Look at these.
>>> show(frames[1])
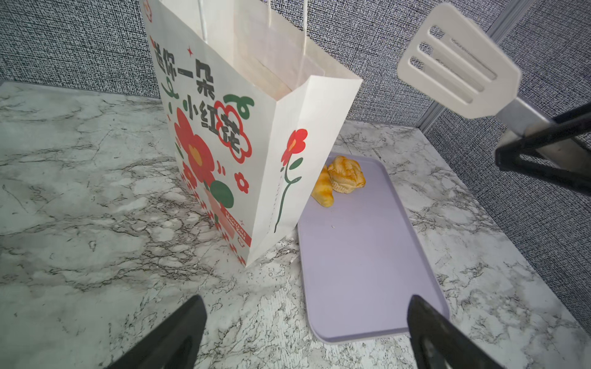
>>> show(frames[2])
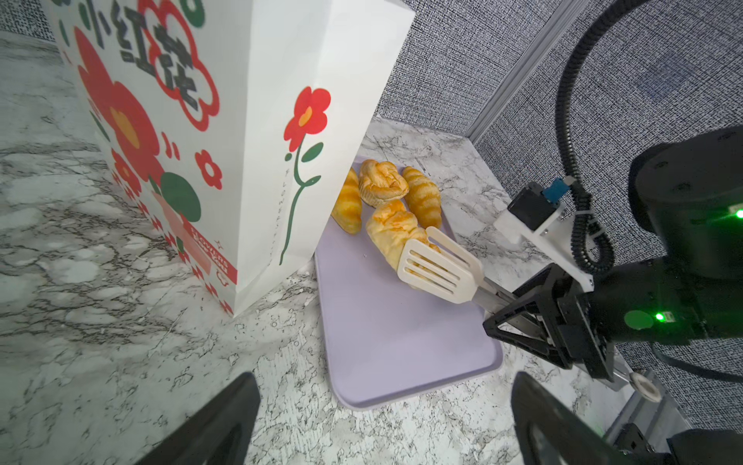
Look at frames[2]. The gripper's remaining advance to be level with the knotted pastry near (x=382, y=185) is 35.4 cm.
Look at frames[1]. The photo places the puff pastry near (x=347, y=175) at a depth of 45.3 cm.
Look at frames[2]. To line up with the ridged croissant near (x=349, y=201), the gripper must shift left.
